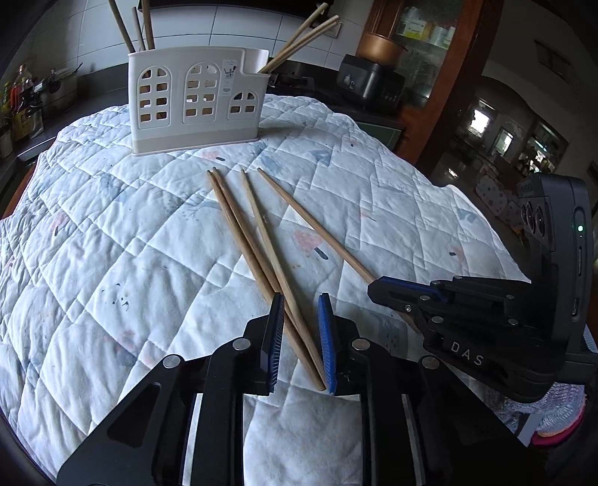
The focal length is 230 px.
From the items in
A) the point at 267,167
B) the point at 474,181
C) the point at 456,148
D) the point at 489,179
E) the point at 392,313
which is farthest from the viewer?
the point at 456,148

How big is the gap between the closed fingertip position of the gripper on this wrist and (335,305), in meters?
0.045

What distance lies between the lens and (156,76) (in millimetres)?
173

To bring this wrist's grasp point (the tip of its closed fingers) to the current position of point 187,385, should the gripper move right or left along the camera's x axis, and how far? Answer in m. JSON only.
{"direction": "left", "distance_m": 0.040}

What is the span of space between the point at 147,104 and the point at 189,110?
58 mm

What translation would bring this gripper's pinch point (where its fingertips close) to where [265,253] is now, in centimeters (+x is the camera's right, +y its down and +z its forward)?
(-2.8, -2.6, 4.9)

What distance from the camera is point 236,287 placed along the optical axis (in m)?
0.155

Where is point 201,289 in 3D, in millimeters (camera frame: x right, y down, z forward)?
(-69, 33, 146)

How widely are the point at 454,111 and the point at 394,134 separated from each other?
1.176 ft

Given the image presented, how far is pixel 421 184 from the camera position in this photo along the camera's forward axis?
1.218 feet

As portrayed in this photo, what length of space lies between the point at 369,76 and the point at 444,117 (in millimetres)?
404

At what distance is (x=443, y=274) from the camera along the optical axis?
0.218 meters

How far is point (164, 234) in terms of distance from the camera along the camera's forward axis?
0.167 metres

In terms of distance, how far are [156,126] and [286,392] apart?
12.28 inches

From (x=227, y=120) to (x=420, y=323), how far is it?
1.028ft

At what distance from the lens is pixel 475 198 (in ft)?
9.294

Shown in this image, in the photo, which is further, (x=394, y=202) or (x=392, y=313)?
(x=394, y=202)

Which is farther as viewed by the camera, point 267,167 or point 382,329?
point 267,167

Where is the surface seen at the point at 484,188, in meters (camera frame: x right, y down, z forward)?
(3.004, -0.878, 2.821)

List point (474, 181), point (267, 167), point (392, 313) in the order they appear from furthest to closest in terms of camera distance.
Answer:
point (474, 181) > point (267, 167) > point (392, 313)

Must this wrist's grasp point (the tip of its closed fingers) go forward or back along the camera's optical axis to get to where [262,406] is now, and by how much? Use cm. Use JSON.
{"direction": "back", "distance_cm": 2.5}

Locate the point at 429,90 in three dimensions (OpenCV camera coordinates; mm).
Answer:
(643, -759, 836)

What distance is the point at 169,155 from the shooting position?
0.810ft

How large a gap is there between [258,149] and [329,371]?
0.297 meters

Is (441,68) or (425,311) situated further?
(441,68)

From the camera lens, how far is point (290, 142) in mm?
345

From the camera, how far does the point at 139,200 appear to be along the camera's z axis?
185mm
